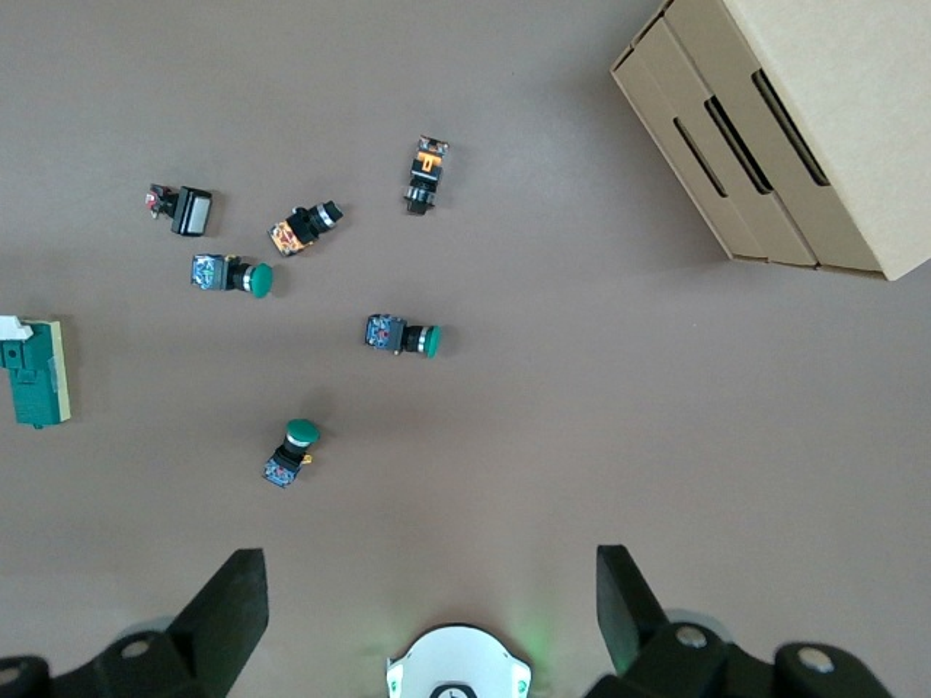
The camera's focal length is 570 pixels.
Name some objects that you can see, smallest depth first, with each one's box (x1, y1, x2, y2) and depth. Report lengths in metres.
beige drawer cabinet: [612, 0, 931, 279], 0.358 m
small toy robot: [404, 135, 449, 215], 0.573 m
small toy robot: [145, 183, 212, 237], 0.590 m
small toy robot: [268, 201, 343, 257], 0.597 m
small toy robot: [191, 254, 273, 298], 0.605 m
small toy robot: [365, 314, 441, 359], 0.616 m
small toy robot: [263, 419, 320, 489], 0.654 m

